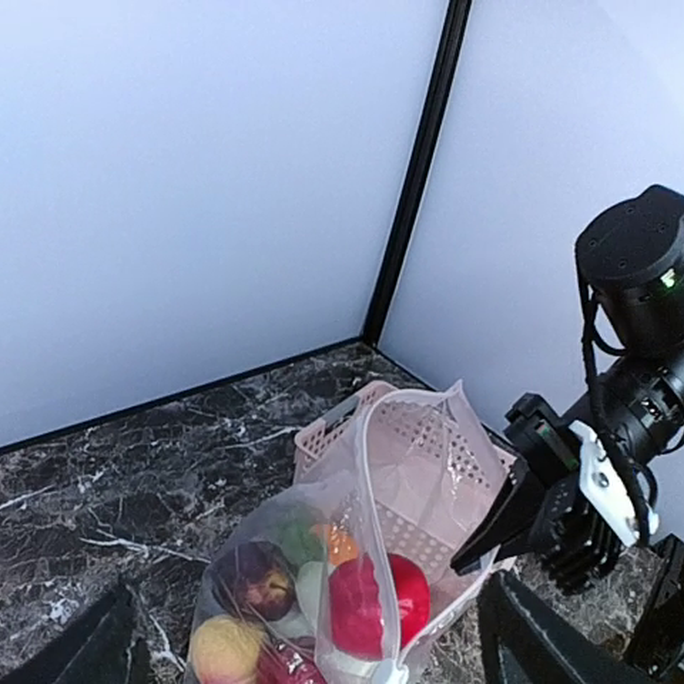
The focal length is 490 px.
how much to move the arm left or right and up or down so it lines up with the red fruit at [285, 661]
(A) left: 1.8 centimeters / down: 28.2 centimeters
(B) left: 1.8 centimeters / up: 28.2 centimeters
(A) left: 1.8 centimeters / down: 28.2 centimeters
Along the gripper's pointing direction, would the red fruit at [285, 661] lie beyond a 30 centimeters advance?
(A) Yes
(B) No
(B) No
